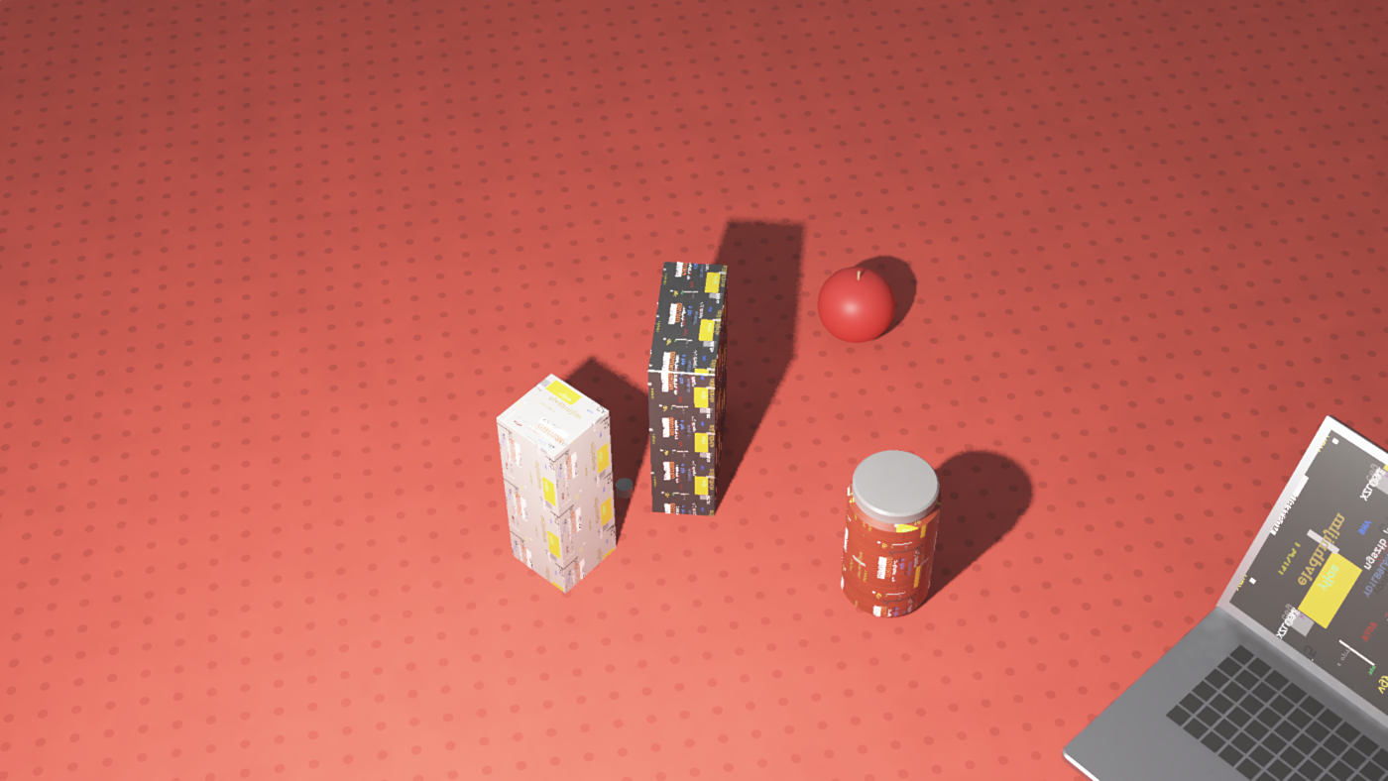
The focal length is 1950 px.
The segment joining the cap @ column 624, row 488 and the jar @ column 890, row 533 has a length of 1.0 feet.
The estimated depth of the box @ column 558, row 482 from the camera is 5.7 feet.
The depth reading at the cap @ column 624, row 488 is 6.3 feet.
